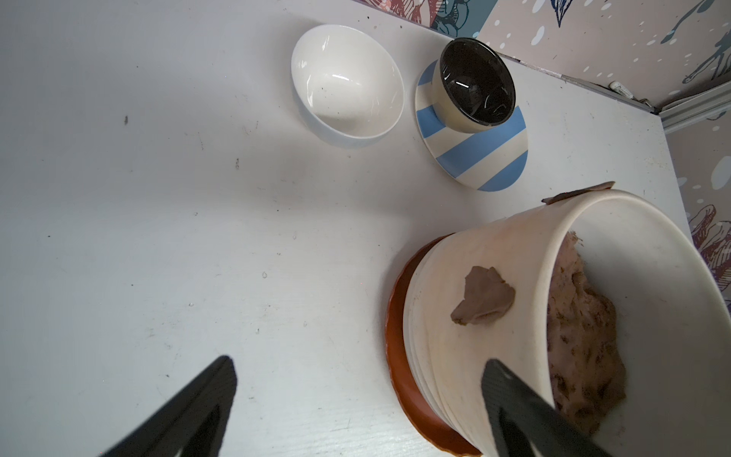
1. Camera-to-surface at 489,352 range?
roughly 15.5 cm
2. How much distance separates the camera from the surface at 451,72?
roughly 33.7 cm
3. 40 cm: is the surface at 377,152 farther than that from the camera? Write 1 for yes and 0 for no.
0
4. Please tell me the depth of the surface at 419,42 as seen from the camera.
roughly 38.5 cm
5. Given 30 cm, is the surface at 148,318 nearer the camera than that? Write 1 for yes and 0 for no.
1
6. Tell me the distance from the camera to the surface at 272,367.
roughly 23.7 cm
